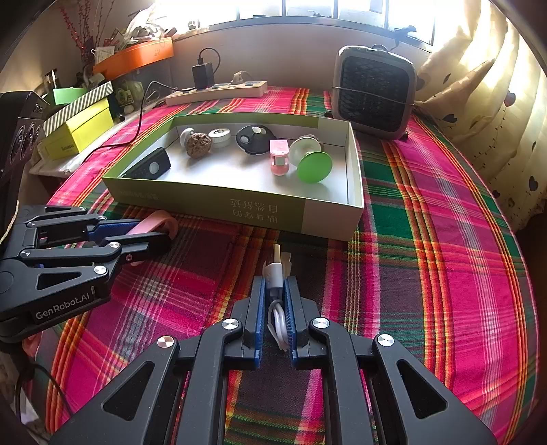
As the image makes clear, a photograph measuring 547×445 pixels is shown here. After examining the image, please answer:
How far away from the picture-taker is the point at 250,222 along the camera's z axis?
0.517 ft

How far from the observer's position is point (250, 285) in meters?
0.132

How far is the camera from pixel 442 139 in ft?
0.994

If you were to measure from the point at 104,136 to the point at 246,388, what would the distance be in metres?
0.592

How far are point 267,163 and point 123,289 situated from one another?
0.588 feet

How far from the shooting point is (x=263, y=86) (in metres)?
0.396

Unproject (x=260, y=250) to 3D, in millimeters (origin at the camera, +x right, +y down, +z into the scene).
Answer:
(-8, 15, 148)

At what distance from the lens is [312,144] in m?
0.185

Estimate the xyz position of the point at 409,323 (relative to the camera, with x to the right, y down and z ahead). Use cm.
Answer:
(9.0, 6.2, 10.7)

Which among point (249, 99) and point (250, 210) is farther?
point (249, 99)

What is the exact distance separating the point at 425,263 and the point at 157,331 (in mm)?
202

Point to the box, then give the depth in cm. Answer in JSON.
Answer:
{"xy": [328, 219], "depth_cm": 13.5}

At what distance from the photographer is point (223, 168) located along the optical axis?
211 millimetres

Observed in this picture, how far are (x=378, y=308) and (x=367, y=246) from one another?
4.9 centimetres

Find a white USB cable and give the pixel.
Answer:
(275, 274)

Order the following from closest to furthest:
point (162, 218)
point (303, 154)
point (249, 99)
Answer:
1. point (162, 218)
2. point (303, 154)
3. point (249, 99)

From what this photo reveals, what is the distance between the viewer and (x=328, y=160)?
0.565 feet

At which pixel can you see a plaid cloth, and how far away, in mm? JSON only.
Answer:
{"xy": [427, 240], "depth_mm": 147}

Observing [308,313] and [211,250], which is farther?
[211,250]

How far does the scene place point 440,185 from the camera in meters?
0.198
